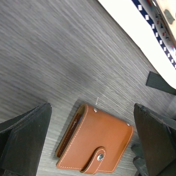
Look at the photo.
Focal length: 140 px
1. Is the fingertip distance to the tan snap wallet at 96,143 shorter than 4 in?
Yes
